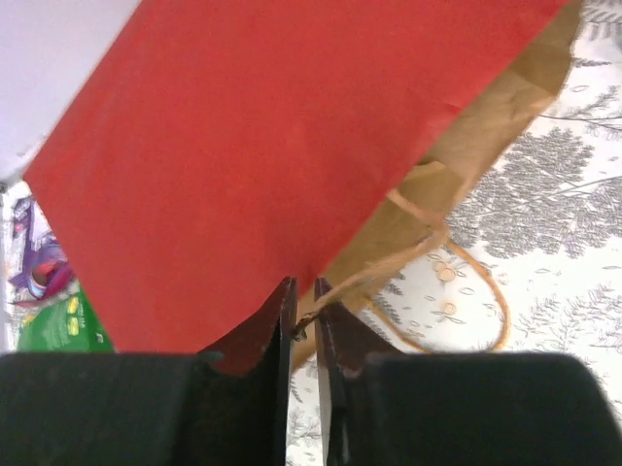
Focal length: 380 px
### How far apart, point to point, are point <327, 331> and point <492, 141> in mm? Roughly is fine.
233 mm.

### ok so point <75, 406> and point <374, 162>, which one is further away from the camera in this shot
Point <374, 162>.

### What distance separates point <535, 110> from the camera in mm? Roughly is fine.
259 mm.

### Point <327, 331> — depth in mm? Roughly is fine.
94 mm.

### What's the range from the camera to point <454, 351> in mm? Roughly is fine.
262 mm.

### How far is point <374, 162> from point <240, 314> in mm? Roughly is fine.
105 mm.

